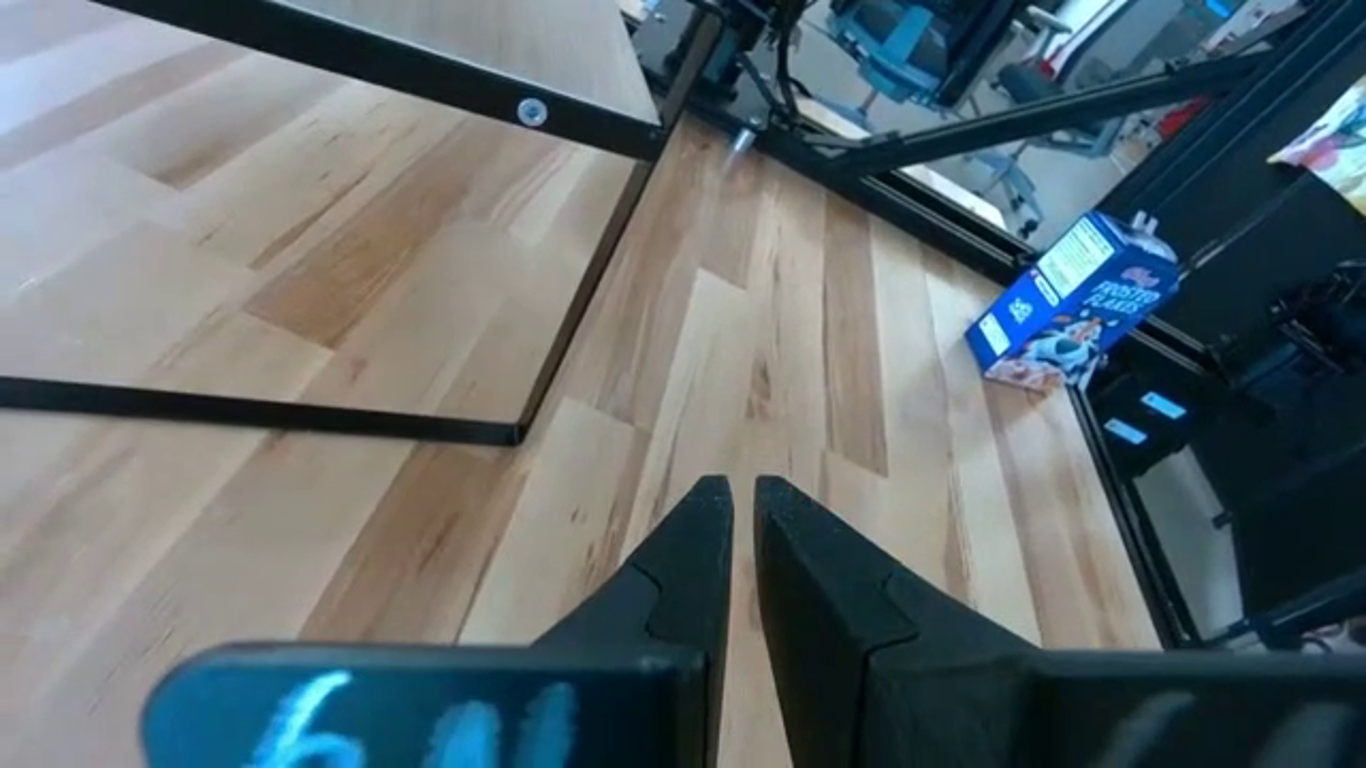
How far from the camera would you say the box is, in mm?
434
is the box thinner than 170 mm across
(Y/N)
Y
